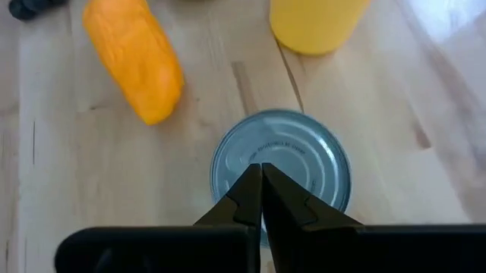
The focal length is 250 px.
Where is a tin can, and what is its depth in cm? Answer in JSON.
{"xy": [279, 137], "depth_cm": 15.6}
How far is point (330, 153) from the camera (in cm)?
15.3
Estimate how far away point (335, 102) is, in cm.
19.8
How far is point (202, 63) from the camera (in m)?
0.210
